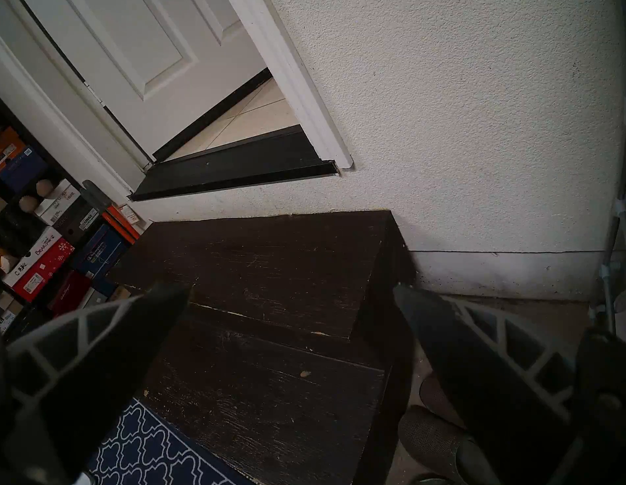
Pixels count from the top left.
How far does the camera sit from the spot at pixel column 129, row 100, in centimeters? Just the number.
96.2
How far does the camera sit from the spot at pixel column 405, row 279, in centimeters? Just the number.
73.0
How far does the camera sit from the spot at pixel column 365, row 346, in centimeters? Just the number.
55.6
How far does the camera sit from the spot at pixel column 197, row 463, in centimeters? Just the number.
82.9
